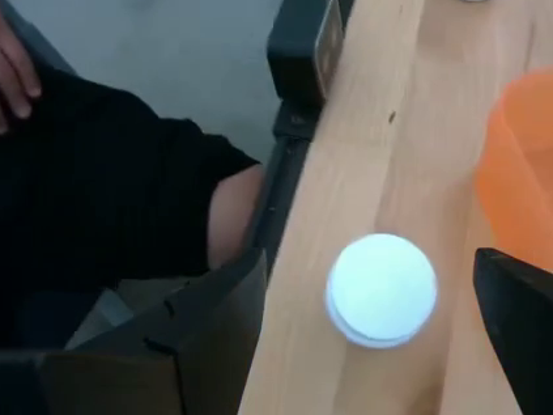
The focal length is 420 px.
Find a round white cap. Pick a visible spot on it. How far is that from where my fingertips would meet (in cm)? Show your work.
Where the fingertips would meet: at (368, 264), depth ≈ 10.9 cm
Round white cap: at (382, 279), depth ≈ 13.9 cm
Ahead = object depth − fingertip depth = 13.9 − 10.9 = 3.0 cm
Right of the fingertips ≈ 0.7 cm
Down from the fingertips ≈ 1.0 cm
Straight-line distance = √(ahead² + right² + down²) = √(3.0² + 0.7² + 1.0²) = 3.2 cm
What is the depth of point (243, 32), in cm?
129.6
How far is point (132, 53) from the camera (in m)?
1.286
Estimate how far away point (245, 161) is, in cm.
48.8
